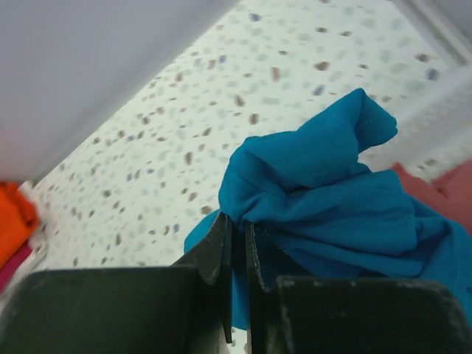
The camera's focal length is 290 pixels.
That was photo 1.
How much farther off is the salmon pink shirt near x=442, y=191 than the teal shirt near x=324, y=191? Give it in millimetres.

193

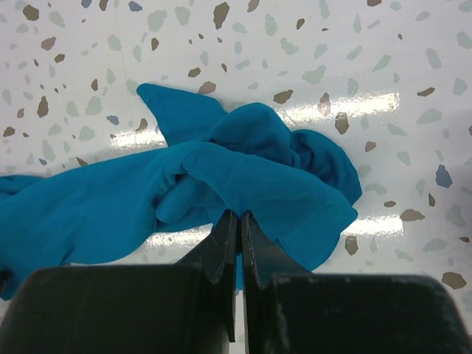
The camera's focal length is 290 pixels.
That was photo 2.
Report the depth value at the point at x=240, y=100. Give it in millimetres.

287

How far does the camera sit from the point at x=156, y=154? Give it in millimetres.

301

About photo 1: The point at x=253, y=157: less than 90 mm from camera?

no

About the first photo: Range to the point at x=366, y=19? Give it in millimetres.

417

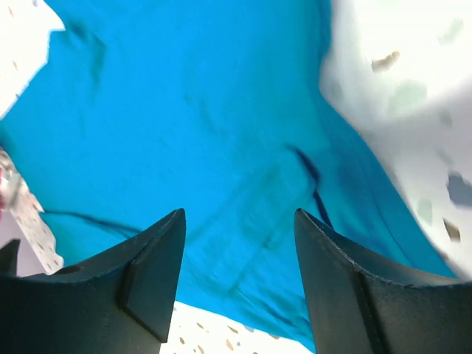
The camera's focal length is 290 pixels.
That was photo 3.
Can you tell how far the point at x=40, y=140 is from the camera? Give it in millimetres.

436

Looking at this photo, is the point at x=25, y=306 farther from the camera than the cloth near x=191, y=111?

no

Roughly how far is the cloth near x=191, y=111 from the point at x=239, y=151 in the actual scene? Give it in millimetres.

52

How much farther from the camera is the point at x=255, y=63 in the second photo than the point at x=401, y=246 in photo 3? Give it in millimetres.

105

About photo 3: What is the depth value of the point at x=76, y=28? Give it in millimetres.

276

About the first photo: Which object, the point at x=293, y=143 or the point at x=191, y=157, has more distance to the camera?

point at x=191, y=157

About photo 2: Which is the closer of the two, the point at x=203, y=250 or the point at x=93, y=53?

point at x=203, y=250

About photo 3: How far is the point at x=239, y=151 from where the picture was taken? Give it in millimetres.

219

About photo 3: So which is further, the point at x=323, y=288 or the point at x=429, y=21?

point at x=429, y=21

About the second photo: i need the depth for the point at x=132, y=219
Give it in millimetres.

315

